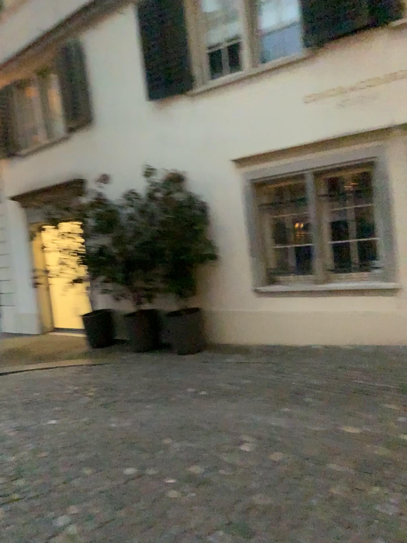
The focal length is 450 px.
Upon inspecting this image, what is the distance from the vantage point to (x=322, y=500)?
231cm

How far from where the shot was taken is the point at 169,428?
11.4ft

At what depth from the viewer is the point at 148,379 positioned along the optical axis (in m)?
4.82

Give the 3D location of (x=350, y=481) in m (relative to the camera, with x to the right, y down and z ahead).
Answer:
(0.80, 1.17, 2.45)

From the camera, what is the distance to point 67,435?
11.9 feet

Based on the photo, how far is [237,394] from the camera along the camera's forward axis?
4027mm

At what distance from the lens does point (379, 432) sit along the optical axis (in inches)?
117

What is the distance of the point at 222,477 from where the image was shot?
105 inches

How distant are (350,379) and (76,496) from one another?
2535mm

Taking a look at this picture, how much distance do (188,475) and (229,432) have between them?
1.95 ft

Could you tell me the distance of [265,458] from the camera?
282 centimetres

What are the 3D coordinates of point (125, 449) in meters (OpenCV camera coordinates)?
(-0.55, 1.31, 3.20)

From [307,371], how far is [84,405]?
2.19 metres

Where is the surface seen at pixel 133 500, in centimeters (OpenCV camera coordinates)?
(-39, 132, 252)

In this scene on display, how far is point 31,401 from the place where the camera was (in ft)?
15.1
